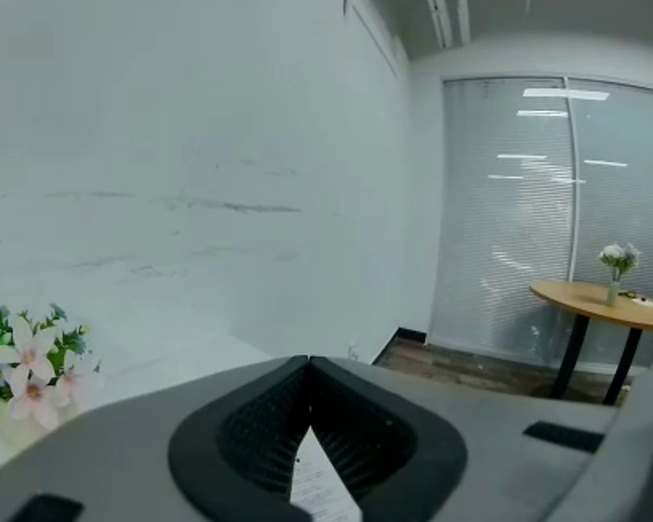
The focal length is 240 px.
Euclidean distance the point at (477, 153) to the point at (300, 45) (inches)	68.8
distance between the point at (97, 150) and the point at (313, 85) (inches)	27.0
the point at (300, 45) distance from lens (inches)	24.0
